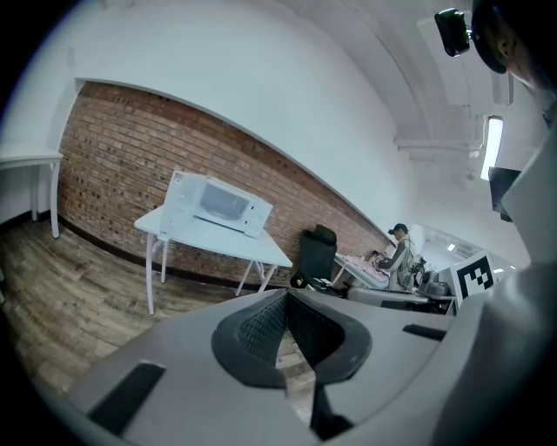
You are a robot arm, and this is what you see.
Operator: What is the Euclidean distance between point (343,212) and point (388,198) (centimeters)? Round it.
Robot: 98 centimeters
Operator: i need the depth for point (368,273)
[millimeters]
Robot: 1443 millimeters
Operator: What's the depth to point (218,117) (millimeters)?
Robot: 756 millimeters
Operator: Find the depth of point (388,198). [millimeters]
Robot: 1780 millimeters
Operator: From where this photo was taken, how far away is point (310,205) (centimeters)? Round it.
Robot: 139 centimeters
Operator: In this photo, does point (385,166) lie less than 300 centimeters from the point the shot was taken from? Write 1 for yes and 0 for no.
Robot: 1
